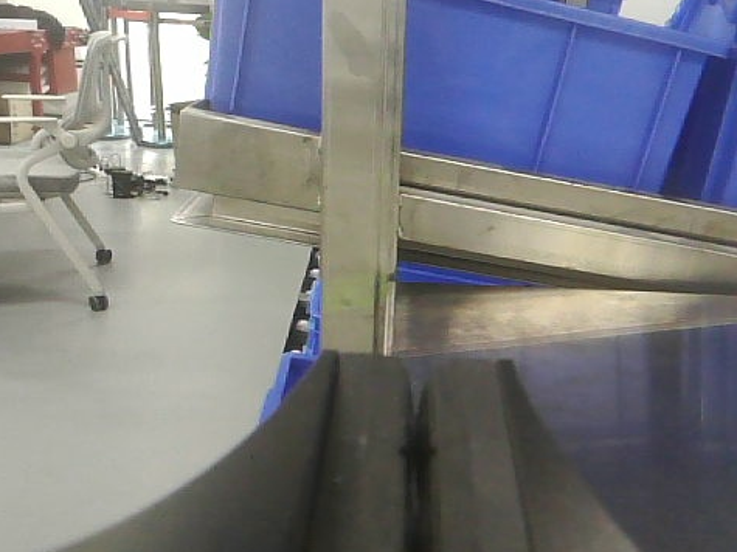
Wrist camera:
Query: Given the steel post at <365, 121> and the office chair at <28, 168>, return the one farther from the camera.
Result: the office chair
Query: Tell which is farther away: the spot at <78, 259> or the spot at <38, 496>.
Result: the spot at <78, 259>
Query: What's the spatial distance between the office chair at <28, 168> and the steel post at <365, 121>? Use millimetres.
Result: 1964 mm
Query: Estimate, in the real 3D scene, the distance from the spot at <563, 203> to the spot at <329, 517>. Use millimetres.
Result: 618 mm
